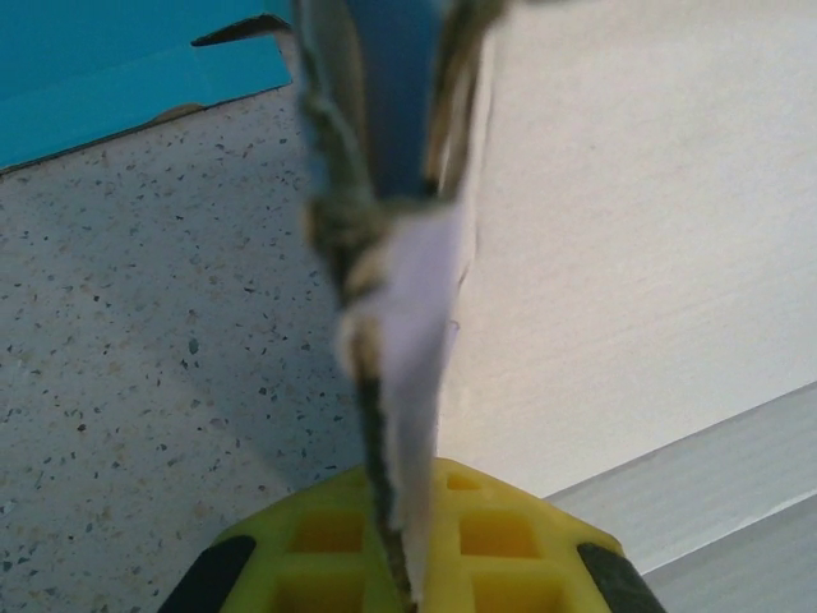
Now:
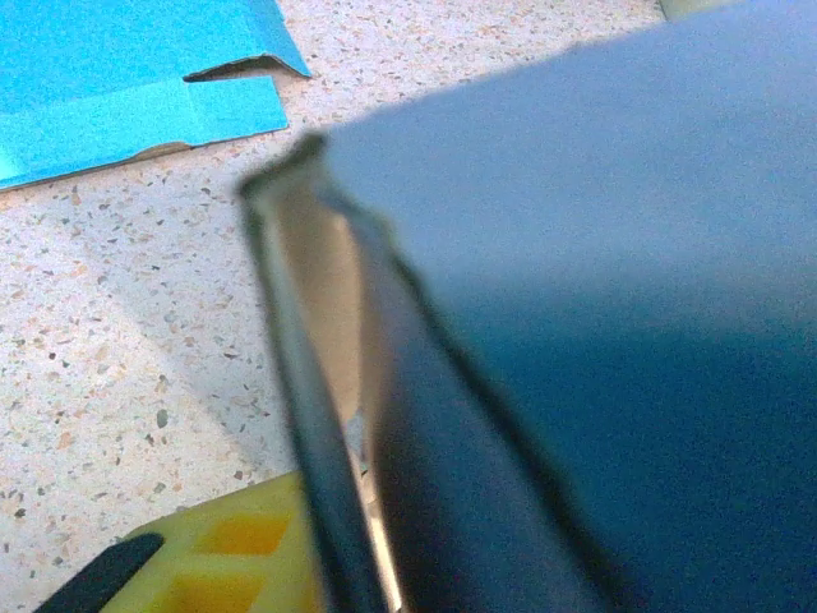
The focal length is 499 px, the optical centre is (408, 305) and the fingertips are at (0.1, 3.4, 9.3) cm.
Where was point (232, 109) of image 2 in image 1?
[239, 69]
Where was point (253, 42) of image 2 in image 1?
[253, 3]
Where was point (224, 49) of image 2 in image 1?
[226, 12]
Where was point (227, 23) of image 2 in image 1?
out of view
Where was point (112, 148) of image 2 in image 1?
[131, 115]
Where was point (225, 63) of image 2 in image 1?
[228, 25]
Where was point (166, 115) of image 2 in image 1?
[177, 80]
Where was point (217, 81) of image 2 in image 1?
[223, 43]
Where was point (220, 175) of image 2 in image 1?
[231, 131]
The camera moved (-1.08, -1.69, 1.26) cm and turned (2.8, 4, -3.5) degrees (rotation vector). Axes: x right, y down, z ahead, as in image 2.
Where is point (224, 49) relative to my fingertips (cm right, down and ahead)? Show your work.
Same point in image 1: (226, 12)
Lens distortion: small
Corrected for the turn = (226, 12) rotated by (-2.8, -4, 3.5) degrees = (209, 25)
Disparity in y = 25 - 49 = -24 px
Pixels from centre = 25 - 305 = -280 px
Depth = (focal length * move down - pixels from centre * move ahead) / disparity = (499 * (-1.69) - (-280) * 1.26) / (-24) = (-843.31 - (-352.8)) / (-24) = -490.51 / (-24) = 20.4 cm
Right of the camera: about -7.6 cm
Down from the camera: about -10.6 cm
From the fingertips = (right, down, depth) - fingertips = (-7.6, -10.6, 20.4) - (0.1, 3.4, 9.3) = (-7.7, -14.0, 11.1) cm
Between the fingers? no
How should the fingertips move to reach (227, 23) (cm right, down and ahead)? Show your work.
Same point in image 1: out of view, so can't triangulate
Depth: about 20.1 cm
Right of the camera: about -7.4 cm
Down from the camera: about -11.5 cm
From the fingertips = (right, down, depth) - fingertips = (-7.4, -11.5, 20.1) - (0.1, 3.4, 9.3) = (-7.5, -14.9, 10.8) cm
Between the fingers? no
